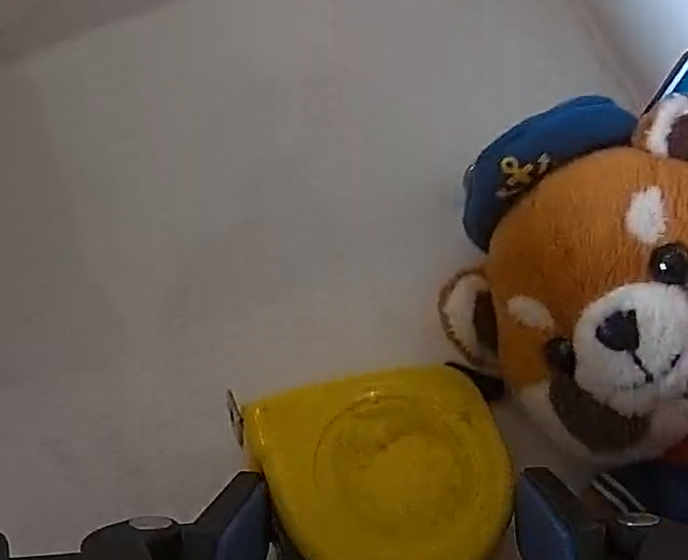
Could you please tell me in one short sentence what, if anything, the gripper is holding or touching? The gripper has a yellow tape measure between its fingers.
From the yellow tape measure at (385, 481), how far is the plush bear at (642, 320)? Around 54 mm.
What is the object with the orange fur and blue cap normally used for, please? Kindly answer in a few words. Playing, cuddling or decoration
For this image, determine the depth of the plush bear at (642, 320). Around 134 mm.
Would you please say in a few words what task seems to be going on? Grasping a yellow tape measure
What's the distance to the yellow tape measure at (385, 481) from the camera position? Around 139 mm.
